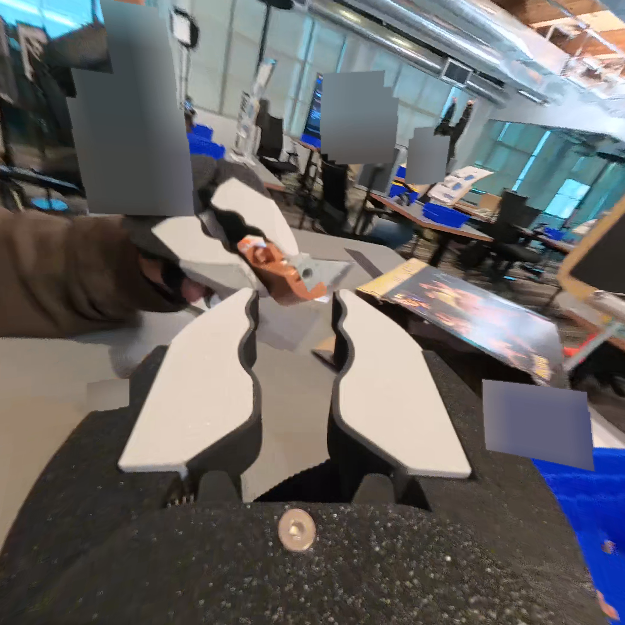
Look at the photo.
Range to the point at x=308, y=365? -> around 381 millimeters
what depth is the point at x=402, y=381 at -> around 85 millimeters
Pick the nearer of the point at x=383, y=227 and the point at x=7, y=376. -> the point at x=7, y=376
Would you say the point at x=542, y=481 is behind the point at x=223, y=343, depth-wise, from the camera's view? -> nope
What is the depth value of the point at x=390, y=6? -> around 4331 millimeters
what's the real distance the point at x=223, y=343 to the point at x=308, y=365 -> around 294 millimeters
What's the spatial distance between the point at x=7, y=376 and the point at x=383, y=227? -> around 2539 millimeters
